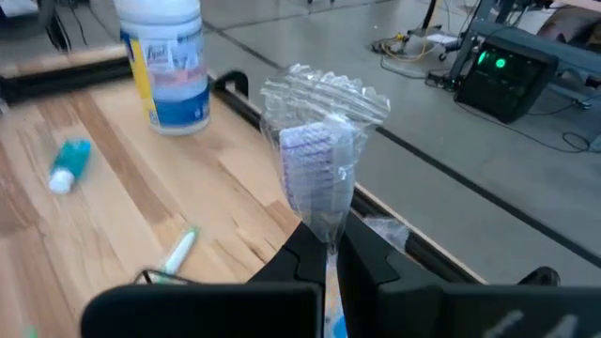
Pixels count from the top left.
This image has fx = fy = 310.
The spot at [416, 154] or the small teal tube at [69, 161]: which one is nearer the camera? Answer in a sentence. The small teal tube at [69, 161] is the nearer one.
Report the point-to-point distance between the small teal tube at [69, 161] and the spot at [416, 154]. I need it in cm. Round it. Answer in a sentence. That's roughly 192 cm.
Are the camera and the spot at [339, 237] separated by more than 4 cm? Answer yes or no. Yes
